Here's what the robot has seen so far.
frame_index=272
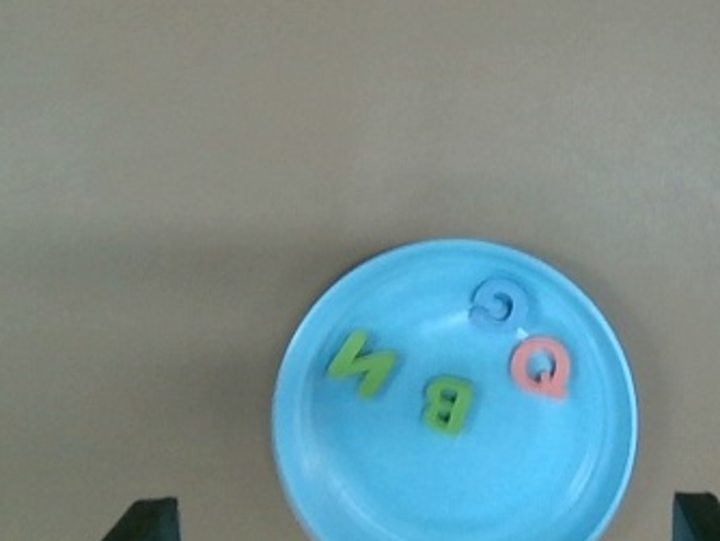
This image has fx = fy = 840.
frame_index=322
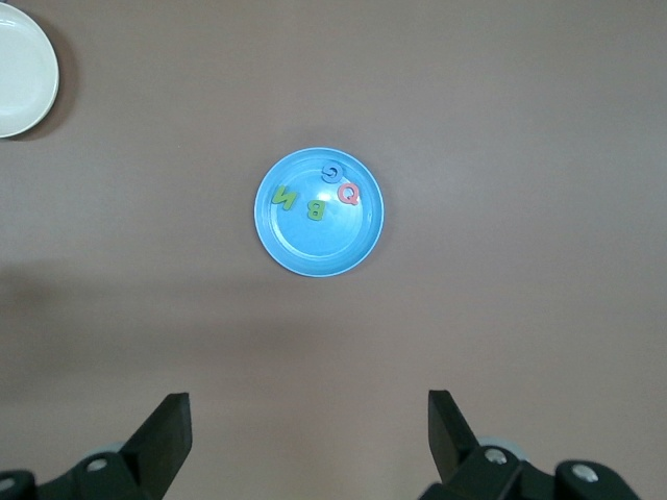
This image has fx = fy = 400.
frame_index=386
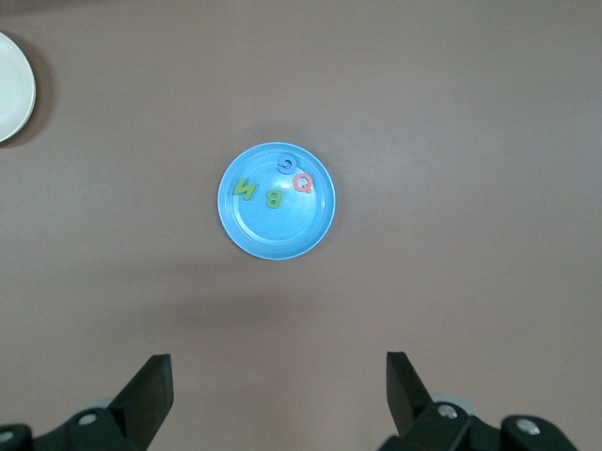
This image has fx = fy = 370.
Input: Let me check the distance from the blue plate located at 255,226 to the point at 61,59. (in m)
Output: 0.441 metres
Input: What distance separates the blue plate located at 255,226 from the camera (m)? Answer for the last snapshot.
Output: 0.634 metres
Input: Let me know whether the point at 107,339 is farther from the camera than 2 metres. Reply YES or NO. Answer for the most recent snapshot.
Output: NO
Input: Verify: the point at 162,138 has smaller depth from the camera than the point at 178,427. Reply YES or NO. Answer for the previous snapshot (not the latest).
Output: NO
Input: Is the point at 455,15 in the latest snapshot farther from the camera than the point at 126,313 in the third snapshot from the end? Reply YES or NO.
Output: YES
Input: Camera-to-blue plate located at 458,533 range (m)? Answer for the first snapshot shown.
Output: 0.479 metres
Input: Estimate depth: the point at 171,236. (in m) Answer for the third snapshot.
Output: 0.640 metres
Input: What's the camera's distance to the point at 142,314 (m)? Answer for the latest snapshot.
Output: 0.646 metres
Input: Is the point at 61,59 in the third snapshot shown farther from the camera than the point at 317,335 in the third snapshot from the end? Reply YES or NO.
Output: YES
